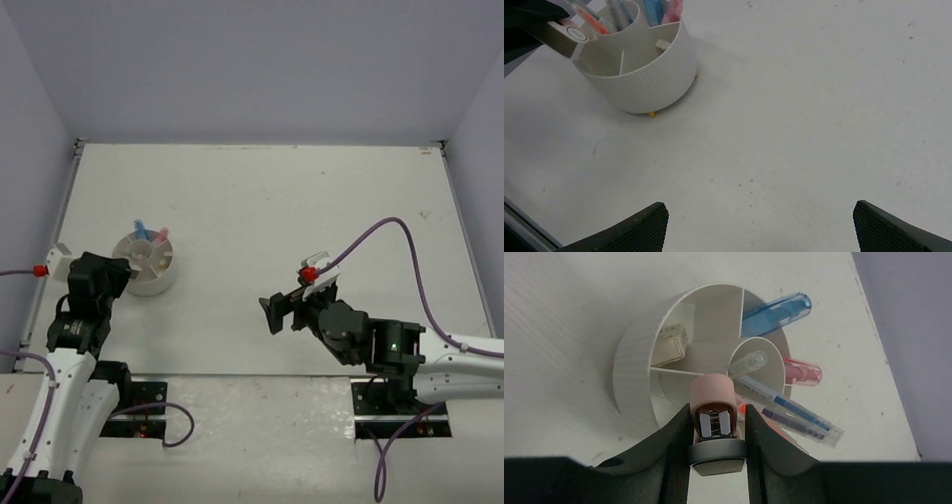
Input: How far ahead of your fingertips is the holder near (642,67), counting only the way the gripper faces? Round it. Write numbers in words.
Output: Twenty-seven centimetres
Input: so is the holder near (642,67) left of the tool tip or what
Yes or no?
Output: Yes
